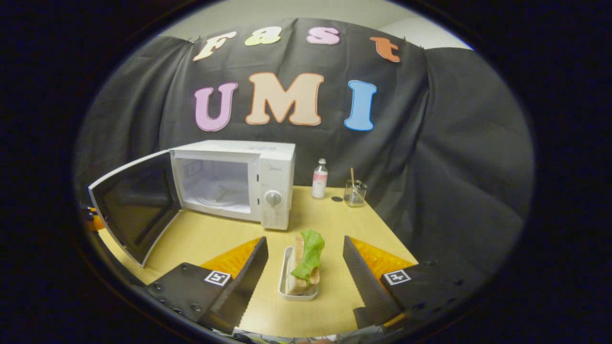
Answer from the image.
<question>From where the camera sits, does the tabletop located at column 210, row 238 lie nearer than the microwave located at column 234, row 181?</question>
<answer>yes</answer>
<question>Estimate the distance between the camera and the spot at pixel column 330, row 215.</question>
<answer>0.590 meters</answer>
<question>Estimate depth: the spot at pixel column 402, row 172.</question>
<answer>0.857 meters</answer>
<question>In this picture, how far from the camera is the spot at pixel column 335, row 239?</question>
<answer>0.448 meters</answer>
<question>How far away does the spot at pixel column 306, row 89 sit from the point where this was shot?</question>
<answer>0.663 meters</answer>
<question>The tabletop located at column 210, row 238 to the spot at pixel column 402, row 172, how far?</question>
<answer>1.067 meters</answer>
